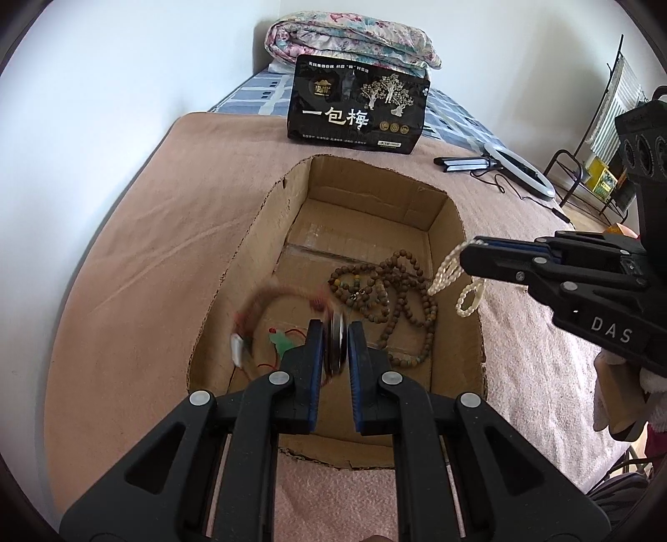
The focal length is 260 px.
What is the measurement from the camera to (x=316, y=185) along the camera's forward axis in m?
0.28

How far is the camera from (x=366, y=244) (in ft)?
0.87

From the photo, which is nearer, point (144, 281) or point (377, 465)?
point (377, 465)

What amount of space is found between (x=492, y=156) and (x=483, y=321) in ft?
1.67

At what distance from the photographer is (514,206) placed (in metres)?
0.41

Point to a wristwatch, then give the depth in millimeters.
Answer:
(337,340), 108 millimeters

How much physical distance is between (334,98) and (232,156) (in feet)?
0.60

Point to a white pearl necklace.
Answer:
(448, 271)

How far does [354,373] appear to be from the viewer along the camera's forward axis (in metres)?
0.08

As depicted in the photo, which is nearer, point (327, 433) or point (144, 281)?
point (327, 433)

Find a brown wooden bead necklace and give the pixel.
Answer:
[399, 300]

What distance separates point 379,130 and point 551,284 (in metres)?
0.39

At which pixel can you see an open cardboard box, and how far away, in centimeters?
(454, 233), 23.2 centimeters

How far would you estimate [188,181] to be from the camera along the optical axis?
0.29m

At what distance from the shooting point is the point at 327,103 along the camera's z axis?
34.6cm

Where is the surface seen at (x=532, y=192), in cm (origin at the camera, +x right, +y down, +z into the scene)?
(48.6, -17.4, 47.6)

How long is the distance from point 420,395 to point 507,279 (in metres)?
0.08

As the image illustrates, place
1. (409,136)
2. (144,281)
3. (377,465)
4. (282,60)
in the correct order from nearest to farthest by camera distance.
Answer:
1. (377,465)
2. (144,281)
3. (409,136)
4. (282,60)

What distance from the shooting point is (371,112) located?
1.212ft

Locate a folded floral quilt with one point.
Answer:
(350, 37)

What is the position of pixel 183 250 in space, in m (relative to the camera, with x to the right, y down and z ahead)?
(-0.150, -0.012, 0.224)

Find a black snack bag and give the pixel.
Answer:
(358, 106)

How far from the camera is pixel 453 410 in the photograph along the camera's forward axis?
0.06m
